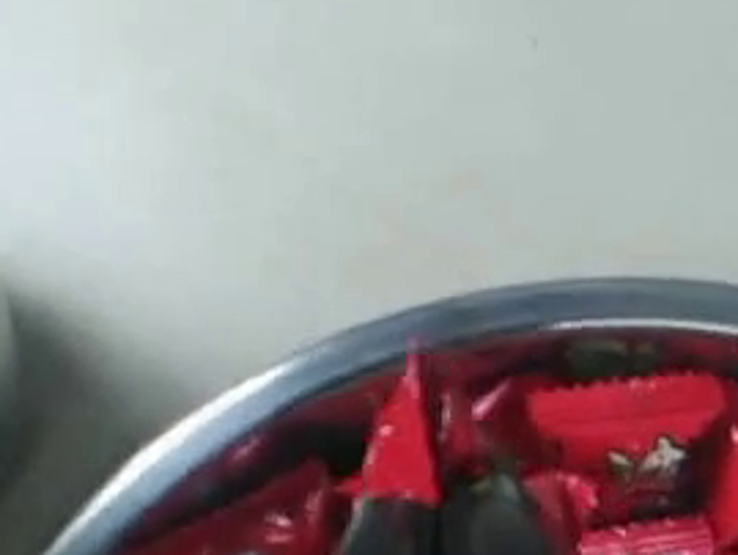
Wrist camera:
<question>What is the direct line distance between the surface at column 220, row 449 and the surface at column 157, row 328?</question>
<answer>About 4.9 cm</answer>
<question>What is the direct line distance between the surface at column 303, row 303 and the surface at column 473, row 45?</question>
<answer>About 5.8 cm</answer>
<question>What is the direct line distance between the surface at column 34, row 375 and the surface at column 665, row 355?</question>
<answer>About 11.3 cm</answer>
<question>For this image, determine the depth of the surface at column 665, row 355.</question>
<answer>About 20.3 cm</answer>
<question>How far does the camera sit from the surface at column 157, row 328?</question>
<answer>About 24.6 cm</answer>
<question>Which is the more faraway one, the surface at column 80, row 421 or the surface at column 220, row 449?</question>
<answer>The surface at column 80, row 421</answer>
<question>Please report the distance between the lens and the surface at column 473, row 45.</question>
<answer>About 25.1 cm</answer>
